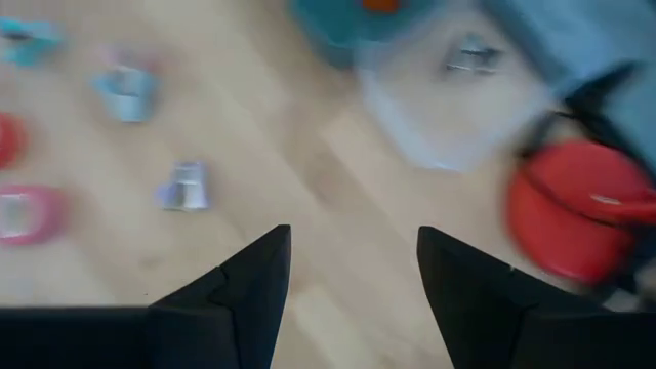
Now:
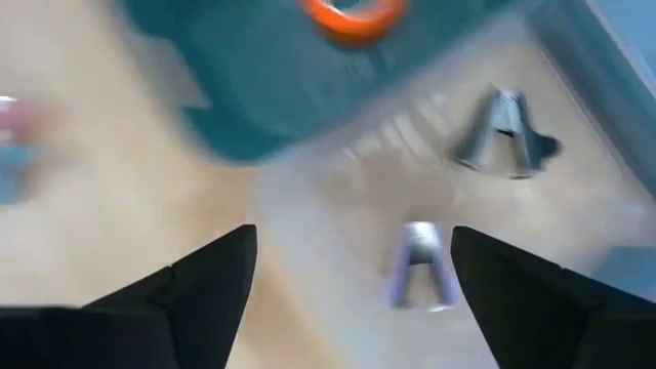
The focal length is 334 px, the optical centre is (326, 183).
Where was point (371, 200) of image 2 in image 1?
[400, 99]
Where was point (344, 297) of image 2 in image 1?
[389, 162]
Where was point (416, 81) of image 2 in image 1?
[419, 30]
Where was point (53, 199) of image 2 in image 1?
[173, 116]
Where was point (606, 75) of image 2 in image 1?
[517, 18]
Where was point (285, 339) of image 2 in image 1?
[352, 196]
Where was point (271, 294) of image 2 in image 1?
[340, 166]
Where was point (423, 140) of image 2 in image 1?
[427, 63]
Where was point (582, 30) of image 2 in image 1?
out of view
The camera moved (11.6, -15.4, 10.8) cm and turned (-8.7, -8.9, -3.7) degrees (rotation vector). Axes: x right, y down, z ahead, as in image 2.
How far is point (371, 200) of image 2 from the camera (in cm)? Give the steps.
Match in image 1: (400, 99)
Lens distortion: small
Corrected for the turn = (400, 99) rotated by (8.7, 8.9, 3.7) degrees = (470, 44)
Shift in y = 44 - 200 = -156 px
Pixels from centre = 44 - 183 = -139 px
Depth = (focal length × move down - pixels from centre × move ahead) / shift = (334 × (-15.4) - (-139) × 10.8) / (-156) = (-5143.6 - (-1501.2)) / (-156) = -3642.4 / (-156) = 23.3 cm
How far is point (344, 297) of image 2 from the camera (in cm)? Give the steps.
Match in image 1: (389, 162)
Lens distortion: small
Corrected for the turn = (389, 162) rotated by (8.7, 8.9, 3.7) degrees = (450, 114)
Shift in y = 114 - 297 = -183 px
Pixels from centre = 114 - 183 = -69 px
Depth = (focal length × move down - pixels from centre × move ahead) / shift = (334 × (-15.4) - (-69) × 10.8) / (-183) = (-5143.6 - (-745.2)) / (-183) = -4398.4 / (-183) = 24.0 cm
